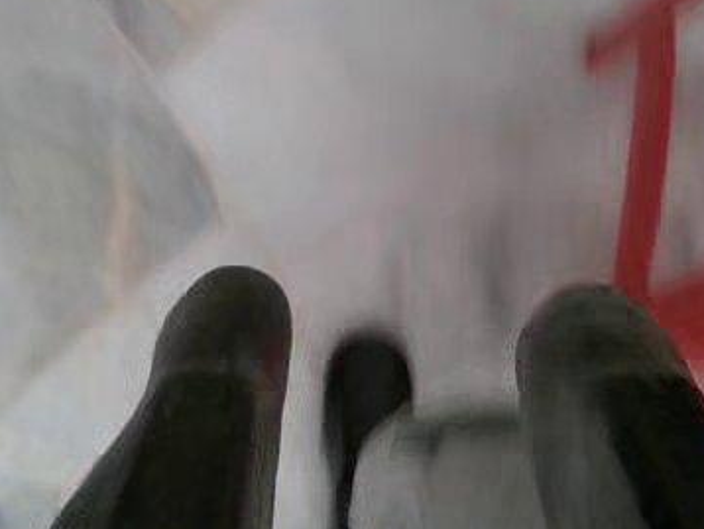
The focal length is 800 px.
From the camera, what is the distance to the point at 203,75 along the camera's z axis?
66.0 cm

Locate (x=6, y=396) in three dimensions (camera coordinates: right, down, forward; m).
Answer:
(-0.267, 0.102, 0.606)

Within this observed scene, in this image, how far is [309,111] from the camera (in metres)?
0.662

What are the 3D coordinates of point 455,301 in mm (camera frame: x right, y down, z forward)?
(83, 31, 643)

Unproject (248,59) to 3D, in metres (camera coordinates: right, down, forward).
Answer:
(-0.086, -0.170, 0.666)

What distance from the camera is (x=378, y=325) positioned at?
635 mm

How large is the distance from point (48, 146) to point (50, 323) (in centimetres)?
14.4

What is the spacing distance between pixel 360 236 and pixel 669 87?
0.254 metres

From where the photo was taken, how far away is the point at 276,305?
103 millimetres

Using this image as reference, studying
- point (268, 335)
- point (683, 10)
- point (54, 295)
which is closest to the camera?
point (268, 335)

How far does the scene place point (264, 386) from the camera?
0.278 feet

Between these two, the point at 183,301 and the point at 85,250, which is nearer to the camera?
the point at 183,301

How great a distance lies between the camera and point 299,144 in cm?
65.7

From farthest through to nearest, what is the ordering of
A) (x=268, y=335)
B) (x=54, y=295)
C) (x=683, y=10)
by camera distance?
(x=54, y=295), (x=683, y=10), (x=268, y=335)

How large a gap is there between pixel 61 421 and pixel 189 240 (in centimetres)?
17.2

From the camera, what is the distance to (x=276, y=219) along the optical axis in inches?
25.35

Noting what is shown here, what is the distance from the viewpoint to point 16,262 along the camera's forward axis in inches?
24.54

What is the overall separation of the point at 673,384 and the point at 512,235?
590mm

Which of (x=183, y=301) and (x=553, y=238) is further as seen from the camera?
(x=553, y=238)

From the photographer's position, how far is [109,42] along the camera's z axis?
0.659 metres

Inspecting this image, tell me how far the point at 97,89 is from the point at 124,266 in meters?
0.149

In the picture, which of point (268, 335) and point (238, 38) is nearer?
point (268, 335)

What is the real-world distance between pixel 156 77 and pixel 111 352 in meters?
0.228
